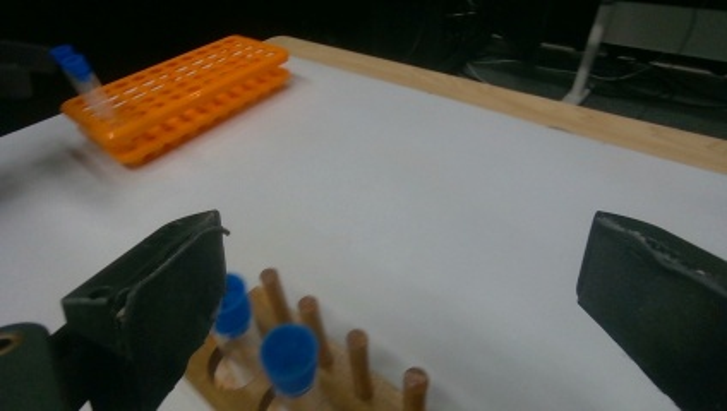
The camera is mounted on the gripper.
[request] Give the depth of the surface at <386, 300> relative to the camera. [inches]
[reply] about 10.2 in
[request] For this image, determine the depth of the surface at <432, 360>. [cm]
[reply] about 22.6 cm
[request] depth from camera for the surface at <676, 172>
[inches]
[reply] about 12.9 in
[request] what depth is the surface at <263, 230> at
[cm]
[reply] about 31.7 cm
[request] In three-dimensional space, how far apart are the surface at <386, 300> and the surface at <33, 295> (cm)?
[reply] about 27.1 cm
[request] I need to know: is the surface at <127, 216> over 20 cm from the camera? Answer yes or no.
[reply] yes
